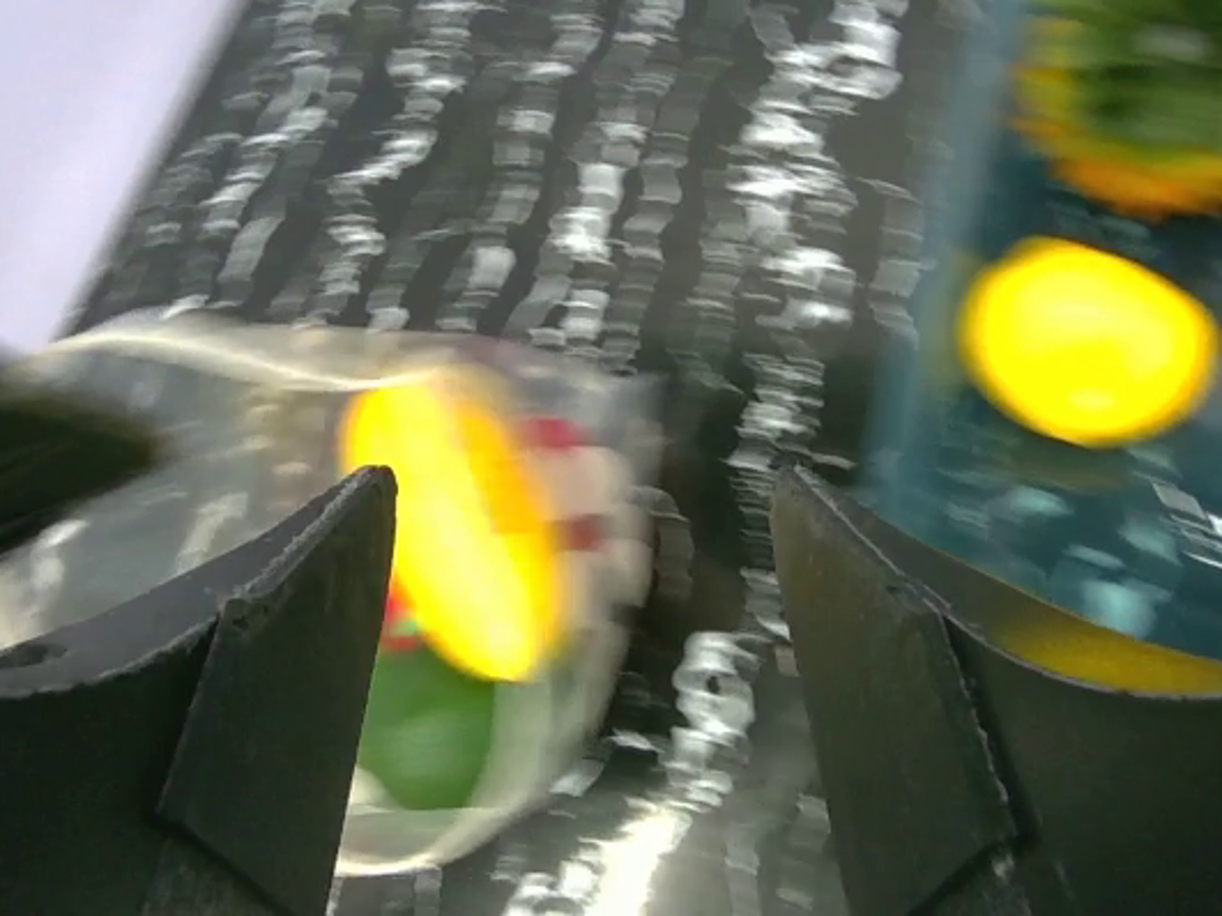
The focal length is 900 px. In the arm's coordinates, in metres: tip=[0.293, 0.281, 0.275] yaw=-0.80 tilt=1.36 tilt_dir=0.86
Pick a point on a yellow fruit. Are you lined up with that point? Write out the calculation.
Yellow fruit: at (1091, 350)
Going straight down, the gripper lands at: (849, 690)
Offset right in the picture ~ 0.110 m
Offset up in the picture ~ 0.102 m
Picture right, in the arm's axes = (cos(yaw), sin(yaw)) = (cos(-0.80), sin(-0.80)) = (0.697, -0.717)
Picture up, in the arm's axes = (-sin(yaw), cos(yaw)) = (0.717, 0.697)
Move = offset right * picture right + offset up * picture up = 0.110 * (0.697, -0.717) + 0.102 * (0.717, 0.697) = (0.150, -0.008) m
Goal = tip + move = (0.293, 0.281) + (0.150, -0.008) = (0.443, 0.273) m
Distance to move = sqrt(0.150**2 + (-0.008)**2) = 0.150 m
Lined up (within 0.02 m)? 0.150 >= 0.02, so no
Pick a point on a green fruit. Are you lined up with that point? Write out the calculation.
Green fruit: at (431, 714)
Going straight down, the gripper lands at: (849, 690)
Offset right in the picture ~ -0.121 m
Offset up in the picture ~ -0.014 m
Picture right, in the arm's axes = (cos(yaw), sin(yaw)) = (cos(-0.80), sin(-0.80)) = (0.697, -0.717)
Picture up, in the arm's axes = (-sin(yaw), cos(yaw)) = (0.717, 0.697)
Move = offset right * picture right + offset up * picture up = -0.121 * (0.697, -0.717) + (-0.014) * (0.717, 0.697) = (-0.094, 0.077) m
Goal = tip + move = (0.293, 0.281) + (-0.094, 0.077) = (0.199, 0.358) m
Distance to move = sqrt((-0.094)**2 + 0.077**2) = 0.122 m
Lined up (within 0.02 m)? 0.122 >= 0.02, so no
